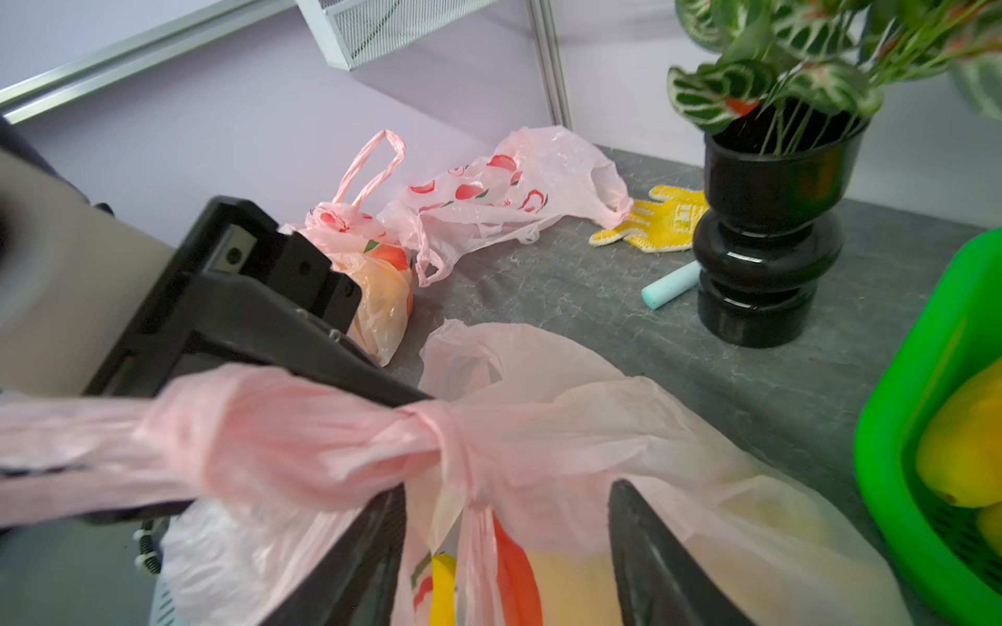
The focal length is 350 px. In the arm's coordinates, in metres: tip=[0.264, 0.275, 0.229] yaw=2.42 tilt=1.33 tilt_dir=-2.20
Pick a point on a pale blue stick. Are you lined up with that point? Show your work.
Pale blue stick: pixel (680, 281)
Spot straight below the gripper: below the image
Offset right in the image ~ 0.136 m
Offset up in the image ~ 0.272 m
Image right, in the arm's axes = (cos(yaw), sin(yaw)) = (cos(2.42), sin(2.42)) = (-0.751, 0.661)
Image up, in the arm's axes = (-sin(yaw), cos(yaw)) = (-0.661, -0.751)
Move = offset right * image right + offset up * image up = 0.136 * (-0.751, 0.661) + 0.272 * (-0.661, -0.751) = (-0.282, -0.114) m
New position = tip + move = (0.264, 0.275) + (-0.282, -0.114) = (-0.018, 0.161) m
Length of the move = sqrt((-0.282)**2 + (-0.114)**2) = 0.304 m
Lined up (within 0.02 m)? 0.304 >= 0.02, so no
